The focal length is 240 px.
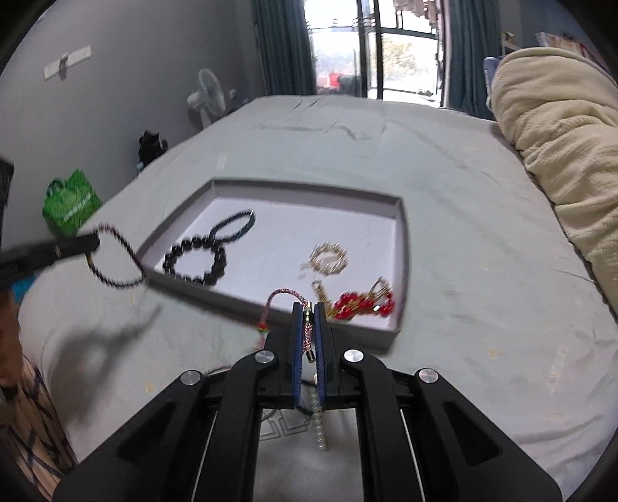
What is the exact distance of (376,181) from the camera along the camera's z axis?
1.212 ft

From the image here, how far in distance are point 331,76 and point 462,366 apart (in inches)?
110.98

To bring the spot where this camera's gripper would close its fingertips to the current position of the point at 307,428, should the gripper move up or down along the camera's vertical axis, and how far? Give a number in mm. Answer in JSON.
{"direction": "down", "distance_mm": 96}

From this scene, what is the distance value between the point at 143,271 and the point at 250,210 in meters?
0.172

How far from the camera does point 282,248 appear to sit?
0.277 m

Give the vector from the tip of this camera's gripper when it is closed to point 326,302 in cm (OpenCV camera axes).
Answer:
(1.8, 1.0, 9.3)

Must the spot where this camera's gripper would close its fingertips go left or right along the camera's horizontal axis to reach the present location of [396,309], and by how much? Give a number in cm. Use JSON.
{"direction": "right", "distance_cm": 7.9}

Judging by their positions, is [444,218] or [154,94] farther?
[154,94]

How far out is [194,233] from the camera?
0.306 m

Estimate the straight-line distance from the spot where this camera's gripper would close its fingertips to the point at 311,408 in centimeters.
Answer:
8.8

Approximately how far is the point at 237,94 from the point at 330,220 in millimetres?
2355

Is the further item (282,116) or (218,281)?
(282,116)

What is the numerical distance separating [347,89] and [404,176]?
2.280 meters

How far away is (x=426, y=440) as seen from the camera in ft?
0.148

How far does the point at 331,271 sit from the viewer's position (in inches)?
9.79

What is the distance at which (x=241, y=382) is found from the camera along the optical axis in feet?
0.210

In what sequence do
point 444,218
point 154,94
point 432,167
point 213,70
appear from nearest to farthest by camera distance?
1. point 444,218
2. point 432,167
3. point 154,94
4. point 213,70

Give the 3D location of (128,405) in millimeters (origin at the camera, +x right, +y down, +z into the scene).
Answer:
(-167, 143, 141)

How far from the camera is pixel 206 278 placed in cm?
23.8

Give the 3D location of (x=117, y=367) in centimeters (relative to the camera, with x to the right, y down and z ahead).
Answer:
(-19.9, 12.0, 16.8)

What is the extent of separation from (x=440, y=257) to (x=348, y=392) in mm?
235

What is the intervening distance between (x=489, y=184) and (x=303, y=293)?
43.1cm

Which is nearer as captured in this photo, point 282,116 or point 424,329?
point 424,329

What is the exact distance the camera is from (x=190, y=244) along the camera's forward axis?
281 mm

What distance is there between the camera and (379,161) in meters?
0.420

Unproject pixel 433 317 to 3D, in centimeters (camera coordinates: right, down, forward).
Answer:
(12.2, 6.1, 19.9)

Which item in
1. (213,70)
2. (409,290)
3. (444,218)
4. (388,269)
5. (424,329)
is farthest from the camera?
(213,70)
